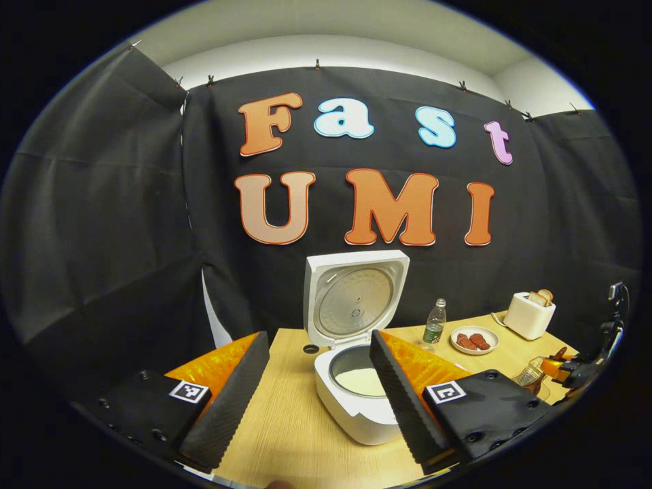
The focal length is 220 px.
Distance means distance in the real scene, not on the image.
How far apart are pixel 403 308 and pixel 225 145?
43.26 inches

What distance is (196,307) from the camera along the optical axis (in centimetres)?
78.6

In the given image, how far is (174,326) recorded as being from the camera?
612mm

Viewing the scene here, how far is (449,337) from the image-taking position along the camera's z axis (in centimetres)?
69.7

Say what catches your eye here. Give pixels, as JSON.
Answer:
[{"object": "holder", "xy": [530, 373]}, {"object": "white rice cooker", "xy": [358, 415]}]

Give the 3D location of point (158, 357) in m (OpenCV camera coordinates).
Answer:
(-0.565, 0.439, 0.474)

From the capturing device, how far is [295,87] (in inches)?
27.86

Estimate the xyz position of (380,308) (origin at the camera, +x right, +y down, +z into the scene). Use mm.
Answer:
(136, 179, 503)

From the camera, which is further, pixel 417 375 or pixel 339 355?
pixel 339 355

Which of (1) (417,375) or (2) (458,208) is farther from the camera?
(2) (458,208)

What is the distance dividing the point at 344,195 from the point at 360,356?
23.98 inches

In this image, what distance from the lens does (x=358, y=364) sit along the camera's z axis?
501mm

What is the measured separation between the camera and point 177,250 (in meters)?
0.70

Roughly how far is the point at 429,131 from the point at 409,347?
3.069 ft

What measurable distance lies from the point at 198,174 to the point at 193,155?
0.12m

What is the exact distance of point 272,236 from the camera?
0.84 metres

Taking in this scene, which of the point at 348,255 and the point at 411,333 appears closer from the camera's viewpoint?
the point at 348,255

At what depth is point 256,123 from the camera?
749 millimetres
